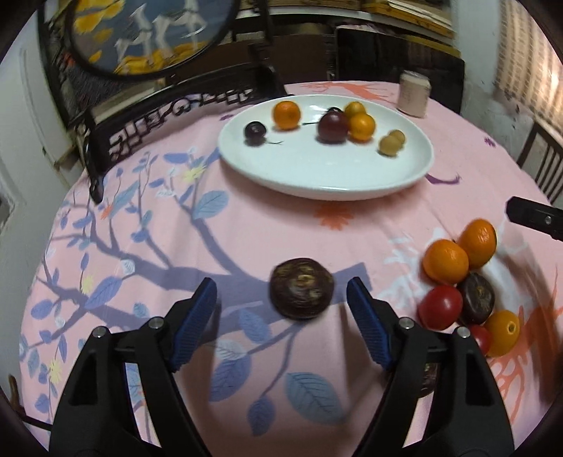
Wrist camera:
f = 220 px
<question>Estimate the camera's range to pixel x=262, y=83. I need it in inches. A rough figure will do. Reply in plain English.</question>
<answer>The image puts pixel x=262, y=83 at a depth of 14 in.</answer>
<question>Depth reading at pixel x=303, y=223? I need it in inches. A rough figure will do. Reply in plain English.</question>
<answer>Along the camera's viewing axis, pixel x=303, y=223 is 7 in out.</answer>
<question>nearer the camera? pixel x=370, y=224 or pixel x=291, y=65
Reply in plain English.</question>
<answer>Comparing pixel x=370, y=224 with pixel x=291, y=65, the nearer to the camera is pixel x=370, y=224.</answer>
